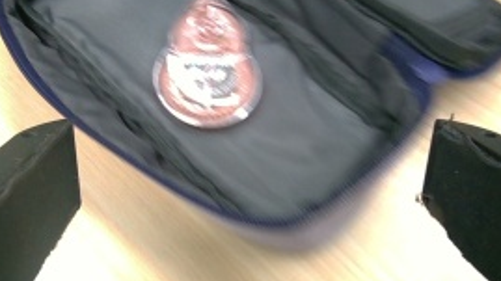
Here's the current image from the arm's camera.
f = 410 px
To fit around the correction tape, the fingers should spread 0.06 m.
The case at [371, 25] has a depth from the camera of 0.19 m.
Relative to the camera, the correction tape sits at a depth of 0.22 m.
